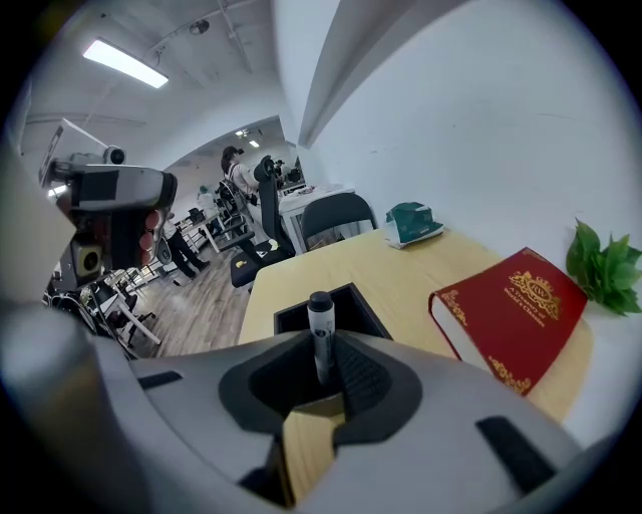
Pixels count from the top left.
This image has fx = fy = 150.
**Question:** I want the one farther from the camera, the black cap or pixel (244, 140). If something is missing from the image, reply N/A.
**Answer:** pixel (244, 140)

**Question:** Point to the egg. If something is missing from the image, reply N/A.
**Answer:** N/A

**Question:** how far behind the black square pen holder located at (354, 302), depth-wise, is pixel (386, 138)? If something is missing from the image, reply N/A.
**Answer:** Roughly 0.374 m farther from the camera.

